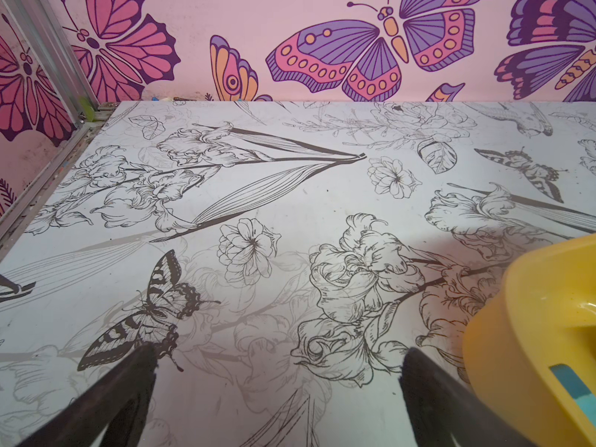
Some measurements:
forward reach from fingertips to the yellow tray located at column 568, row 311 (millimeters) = 72
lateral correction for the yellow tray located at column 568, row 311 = right
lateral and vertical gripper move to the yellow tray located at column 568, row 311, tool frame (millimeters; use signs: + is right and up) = (207, -50)
